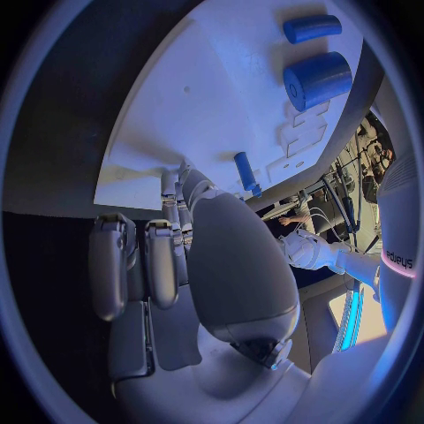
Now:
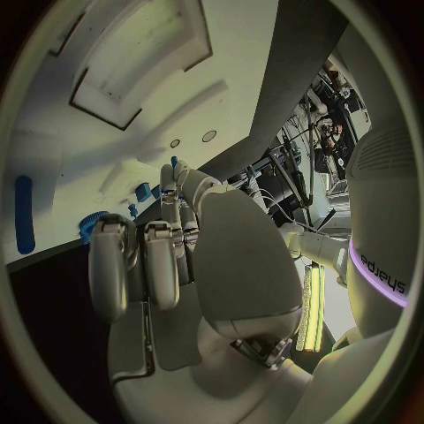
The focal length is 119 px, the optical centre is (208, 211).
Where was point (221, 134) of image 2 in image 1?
[303, 163]
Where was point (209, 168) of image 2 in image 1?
[284, 184]
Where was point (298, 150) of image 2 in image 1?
[348, 177]
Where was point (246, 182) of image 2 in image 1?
[296, 205]
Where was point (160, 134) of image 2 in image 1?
[284, 159]
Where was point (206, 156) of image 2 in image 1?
[289, 175]
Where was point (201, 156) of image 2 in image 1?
[288, 175]
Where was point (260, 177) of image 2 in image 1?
[311, 202]
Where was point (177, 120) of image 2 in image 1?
[294, 155]
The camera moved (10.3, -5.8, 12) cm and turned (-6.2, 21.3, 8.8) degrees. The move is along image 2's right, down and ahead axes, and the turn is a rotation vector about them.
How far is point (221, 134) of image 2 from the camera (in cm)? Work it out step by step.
Match in image 1: (303, 163)
Lens distortion: too large to triangulate
Depth ≈ 17.5 cm
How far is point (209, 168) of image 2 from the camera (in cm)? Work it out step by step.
Match in image 1: (284, 184)
Lens distortion: too large to triangulate
Depth ≈ 31.8 cm
